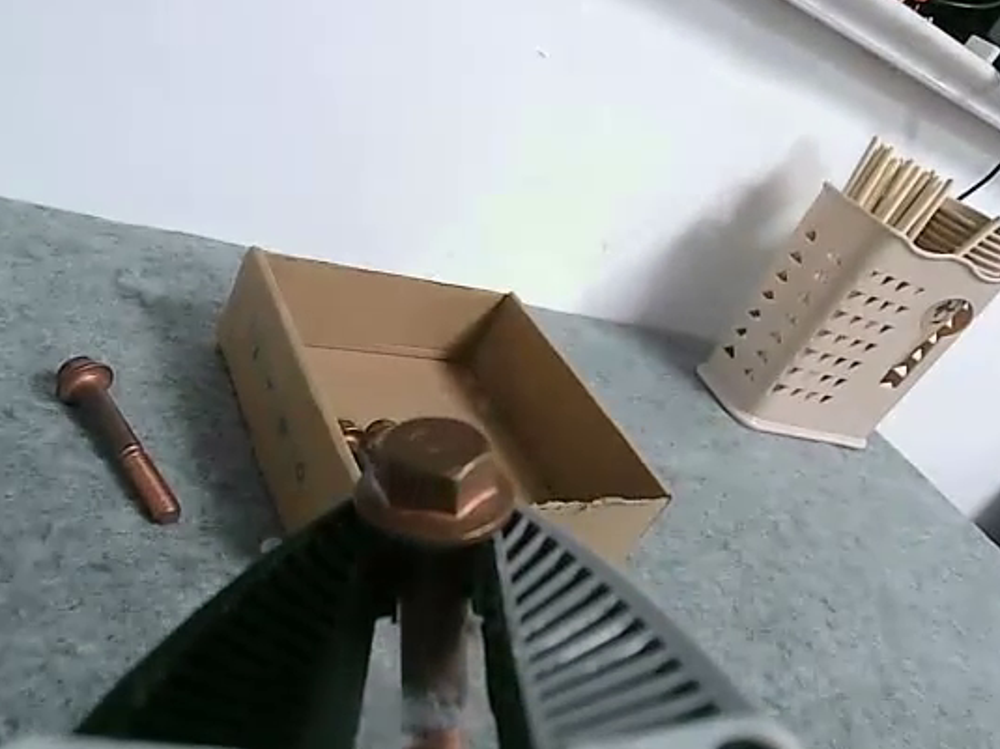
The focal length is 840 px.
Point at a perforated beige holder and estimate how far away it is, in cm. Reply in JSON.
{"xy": [858, 309], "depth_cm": 53.5}
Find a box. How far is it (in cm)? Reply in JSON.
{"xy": [322, 344], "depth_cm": 41.3}
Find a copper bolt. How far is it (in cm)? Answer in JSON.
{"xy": [81, 383], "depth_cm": 30.6}
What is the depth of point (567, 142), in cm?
51.5
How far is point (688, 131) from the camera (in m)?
0.544
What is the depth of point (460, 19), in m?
0.442
